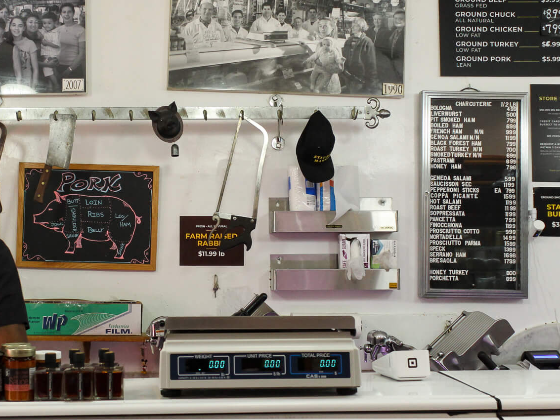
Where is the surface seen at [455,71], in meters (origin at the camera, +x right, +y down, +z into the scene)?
(0.98, -0.77, 4.10)

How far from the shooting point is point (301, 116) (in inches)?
153

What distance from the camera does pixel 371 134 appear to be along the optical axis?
13.4 ft

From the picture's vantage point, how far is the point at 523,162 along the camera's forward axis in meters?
4.08

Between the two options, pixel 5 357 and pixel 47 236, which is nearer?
pixel 5 357

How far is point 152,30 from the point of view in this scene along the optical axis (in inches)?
156

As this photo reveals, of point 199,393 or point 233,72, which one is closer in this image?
point 199,393

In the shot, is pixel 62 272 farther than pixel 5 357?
Yes

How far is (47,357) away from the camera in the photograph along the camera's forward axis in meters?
1.56

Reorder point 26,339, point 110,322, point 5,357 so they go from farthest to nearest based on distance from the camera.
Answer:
point 110,322
point 26,339
point 5,357

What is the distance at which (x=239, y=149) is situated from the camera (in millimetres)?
4015

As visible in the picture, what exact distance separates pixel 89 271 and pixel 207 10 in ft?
5.18

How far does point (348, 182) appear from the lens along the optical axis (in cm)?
405

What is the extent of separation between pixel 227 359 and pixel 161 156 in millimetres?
2554

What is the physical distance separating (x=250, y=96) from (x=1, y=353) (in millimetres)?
2660

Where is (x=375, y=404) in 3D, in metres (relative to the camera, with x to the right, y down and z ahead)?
(0.20, 0.40, 1.54)

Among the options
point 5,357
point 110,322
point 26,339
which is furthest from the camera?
point 110,322

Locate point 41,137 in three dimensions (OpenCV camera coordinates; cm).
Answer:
(-132, -40, 391)

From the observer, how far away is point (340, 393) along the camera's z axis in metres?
1.62

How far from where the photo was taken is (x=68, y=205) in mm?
3876

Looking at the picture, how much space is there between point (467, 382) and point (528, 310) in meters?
2.48

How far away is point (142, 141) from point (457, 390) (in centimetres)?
268

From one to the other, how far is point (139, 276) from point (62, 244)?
46cm
